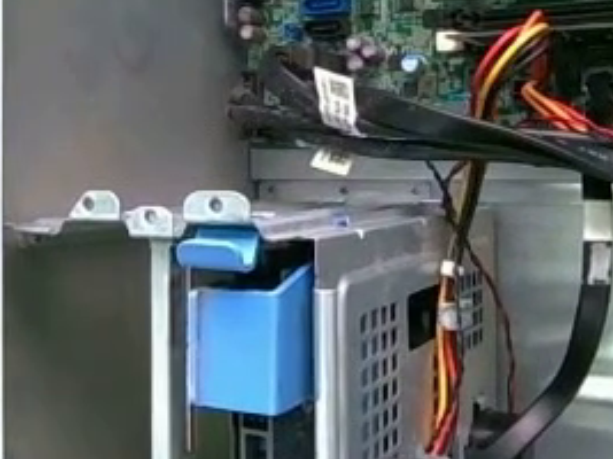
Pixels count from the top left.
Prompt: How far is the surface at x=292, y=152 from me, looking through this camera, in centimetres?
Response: 35.6

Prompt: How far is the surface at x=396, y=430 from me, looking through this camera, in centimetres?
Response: 24.5

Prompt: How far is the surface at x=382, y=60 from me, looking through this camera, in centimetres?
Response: 32.7

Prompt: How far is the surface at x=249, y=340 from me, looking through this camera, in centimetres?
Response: 20.0

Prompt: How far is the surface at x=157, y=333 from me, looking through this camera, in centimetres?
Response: 21.4

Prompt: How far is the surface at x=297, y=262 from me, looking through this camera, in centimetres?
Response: 21.1

